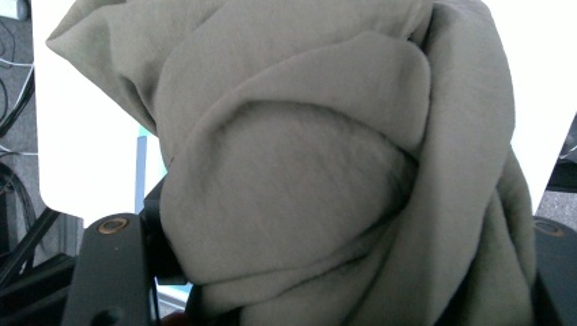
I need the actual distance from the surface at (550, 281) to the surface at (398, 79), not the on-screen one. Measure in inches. About 2.0 in
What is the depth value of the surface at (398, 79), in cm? About 6.1 cm
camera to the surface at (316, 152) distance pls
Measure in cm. About 6.4 cm
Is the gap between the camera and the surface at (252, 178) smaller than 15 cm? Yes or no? Yes
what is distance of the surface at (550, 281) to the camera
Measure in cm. About 5.7 cm
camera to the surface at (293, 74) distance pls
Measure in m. About 0.062 m
